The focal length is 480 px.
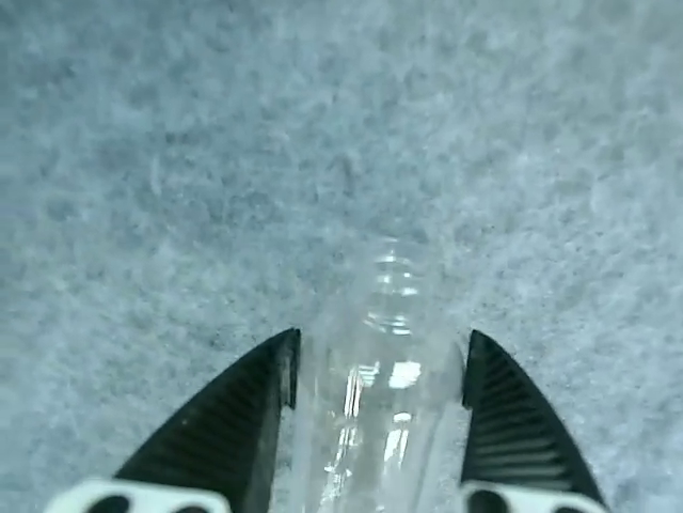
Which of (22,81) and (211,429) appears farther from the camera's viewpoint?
(22,81)

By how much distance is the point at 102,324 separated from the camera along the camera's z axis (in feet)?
0.486

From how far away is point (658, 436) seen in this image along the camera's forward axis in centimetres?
15.9

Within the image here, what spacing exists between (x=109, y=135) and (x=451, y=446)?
0.133 m

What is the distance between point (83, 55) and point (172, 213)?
1.70 inches

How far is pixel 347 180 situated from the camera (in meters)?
0.128

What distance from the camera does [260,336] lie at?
14.9 centimetres

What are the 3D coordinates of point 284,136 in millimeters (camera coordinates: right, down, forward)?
(-18, -31, 124)

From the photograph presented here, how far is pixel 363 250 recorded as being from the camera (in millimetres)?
136

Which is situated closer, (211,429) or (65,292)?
(211,429)

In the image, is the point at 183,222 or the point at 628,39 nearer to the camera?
the point at 628,39

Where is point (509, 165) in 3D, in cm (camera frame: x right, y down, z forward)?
(4.1, -2.4, 12.6)

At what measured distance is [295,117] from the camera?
0.122m

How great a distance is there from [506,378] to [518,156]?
0.057 meters

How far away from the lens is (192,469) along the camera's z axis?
0.260ft

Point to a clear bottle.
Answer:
(387, 417)

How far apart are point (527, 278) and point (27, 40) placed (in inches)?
5.65

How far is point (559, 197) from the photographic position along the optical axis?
0.422 feet
